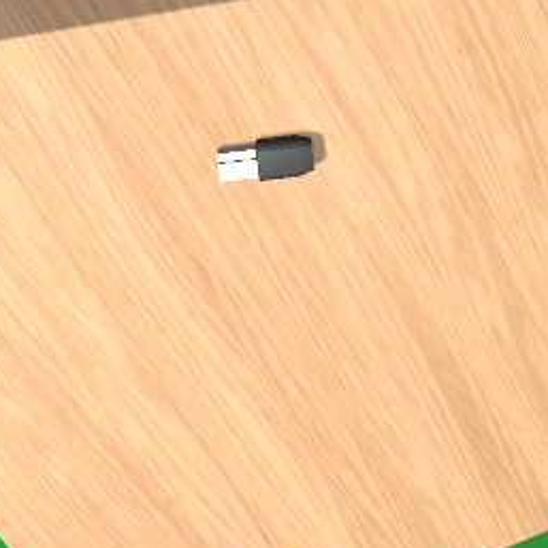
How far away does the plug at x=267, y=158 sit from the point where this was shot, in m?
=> 0.392
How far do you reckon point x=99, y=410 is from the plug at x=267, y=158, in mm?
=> 145
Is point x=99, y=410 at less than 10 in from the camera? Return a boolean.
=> false
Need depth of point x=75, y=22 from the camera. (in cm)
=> 37.6
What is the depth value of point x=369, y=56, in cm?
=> 38.6
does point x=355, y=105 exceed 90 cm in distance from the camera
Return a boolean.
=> false
